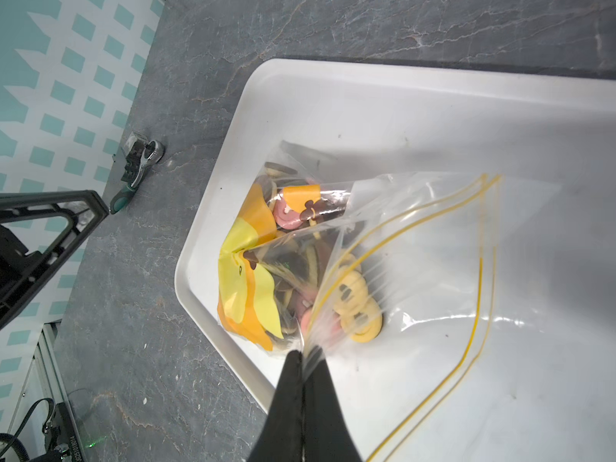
I need the actual distance from the point at 585,211 to the point at 193,265, not the on-screen one. Use inches.
The distance is about 13.1 inches.

How far into the scene is the point at 413,73, counting from the camera, in inches?
Depth: 7.7 inches.

the depth at the point at 193,265, in inches?
Close to 12.1 inches.

How much distance separates the camera from the point at 64,363, in inches?
18.6 inches, roughly.

Check which of the point at 181,186 and the point at 211,327 is farther from the camera.
The point at 181,186 is further.

